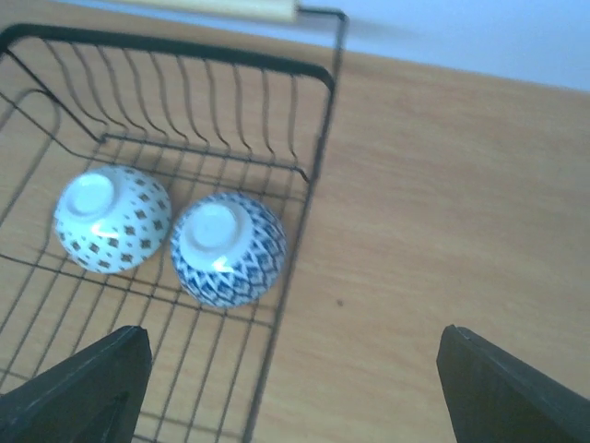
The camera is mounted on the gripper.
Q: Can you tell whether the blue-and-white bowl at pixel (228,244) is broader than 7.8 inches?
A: No
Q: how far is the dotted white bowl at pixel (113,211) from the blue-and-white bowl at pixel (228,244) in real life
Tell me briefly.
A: Approximately 4.6 inches.
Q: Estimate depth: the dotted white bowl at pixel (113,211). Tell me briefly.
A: I'd say 13.2 inches.
